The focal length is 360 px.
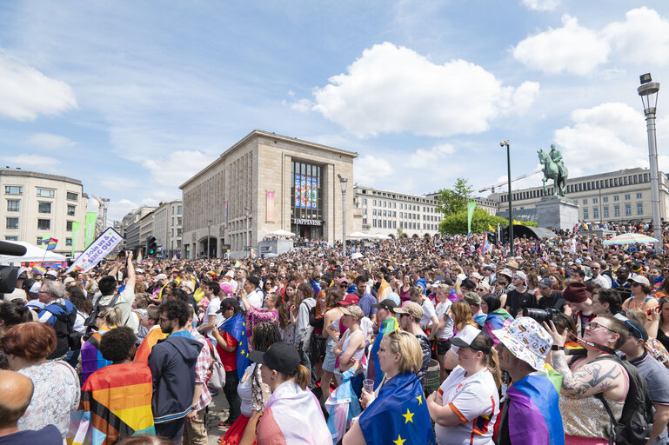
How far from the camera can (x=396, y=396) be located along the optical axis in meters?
2.50

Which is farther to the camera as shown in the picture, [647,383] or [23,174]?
[23,174]

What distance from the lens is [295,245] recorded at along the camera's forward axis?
43469 mm

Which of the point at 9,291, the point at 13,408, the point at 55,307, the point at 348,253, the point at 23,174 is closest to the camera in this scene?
the point at 13,408

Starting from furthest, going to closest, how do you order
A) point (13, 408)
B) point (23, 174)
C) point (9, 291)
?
point (23, 174) → point (9, 291) → point (13, 408)

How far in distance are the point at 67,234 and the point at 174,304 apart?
72.4 m

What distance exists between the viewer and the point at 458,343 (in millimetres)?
2789

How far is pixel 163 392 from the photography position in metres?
3.40

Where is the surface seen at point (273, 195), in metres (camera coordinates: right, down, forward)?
(-9.12, -3.97, 53.88)

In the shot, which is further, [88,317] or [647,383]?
[88,317]

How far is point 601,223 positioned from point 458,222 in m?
24.0

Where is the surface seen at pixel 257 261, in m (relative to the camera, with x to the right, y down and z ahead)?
(-6.11, 3.06, 28.41)

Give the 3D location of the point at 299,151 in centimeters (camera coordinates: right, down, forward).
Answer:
(-559, -1138, 5775)

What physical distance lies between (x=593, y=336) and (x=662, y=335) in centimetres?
245

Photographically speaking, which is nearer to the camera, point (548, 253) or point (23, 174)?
point (548, 253)

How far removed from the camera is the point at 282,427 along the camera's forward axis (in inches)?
89.1

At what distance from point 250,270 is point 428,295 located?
315 inches

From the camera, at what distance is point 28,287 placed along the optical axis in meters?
8.48

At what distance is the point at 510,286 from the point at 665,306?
10.3ft

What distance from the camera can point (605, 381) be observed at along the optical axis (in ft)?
8.49

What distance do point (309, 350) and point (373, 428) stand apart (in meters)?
3.29

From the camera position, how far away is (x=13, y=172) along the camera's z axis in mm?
57938

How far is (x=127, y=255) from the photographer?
21.1 feet
